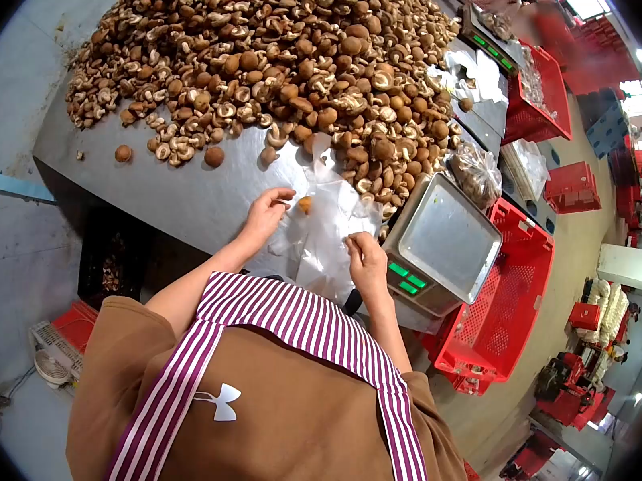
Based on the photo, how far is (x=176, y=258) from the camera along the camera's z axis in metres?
1.308

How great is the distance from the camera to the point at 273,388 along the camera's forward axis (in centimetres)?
19.4

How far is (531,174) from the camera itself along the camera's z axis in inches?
57.49

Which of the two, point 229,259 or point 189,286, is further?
point 229,259

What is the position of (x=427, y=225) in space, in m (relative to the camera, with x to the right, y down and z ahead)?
(0.262, -0.038, 0.568)

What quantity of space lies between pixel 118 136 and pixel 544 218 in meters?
3.088

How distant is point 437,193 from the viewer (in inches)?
22.36

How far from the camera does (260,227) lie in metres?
0.425

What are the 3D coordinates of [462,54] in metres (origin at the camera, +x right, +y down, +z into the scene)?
(0.527, -0.686, 0.598)

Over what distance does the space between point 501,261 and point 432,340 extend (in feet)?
2.126

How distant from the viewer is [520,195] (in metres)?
1.566

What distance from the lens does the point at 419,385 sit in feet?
1.142

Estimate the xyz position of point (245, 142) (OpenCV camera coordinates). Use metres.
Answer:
(-0.194, -0.253, 0.583)

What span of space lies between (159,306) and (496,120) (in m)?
1.188

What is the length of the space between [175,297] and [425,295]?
0.623 metres

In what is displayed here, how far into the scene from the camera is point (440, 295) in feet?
2.101

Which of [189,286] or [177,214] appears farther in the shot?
[177,214]

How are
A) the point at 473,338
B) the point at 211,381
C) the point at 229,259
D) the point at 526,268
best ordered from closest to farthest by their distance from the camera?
the point at 211,381, the point at 229,259, the point at 526,268, the point at 473,338

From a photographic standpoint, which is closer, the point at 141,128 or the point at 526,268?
the point at 141,128

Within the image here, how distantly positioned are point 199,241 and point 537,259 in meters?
1.273

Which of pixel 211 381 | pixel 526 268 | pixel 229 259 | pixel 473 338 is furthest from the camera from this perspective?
pixel 473 338

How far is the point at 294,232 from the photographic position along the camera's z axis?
61.8 cm

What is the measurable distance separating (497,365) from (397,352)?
2.670 ft
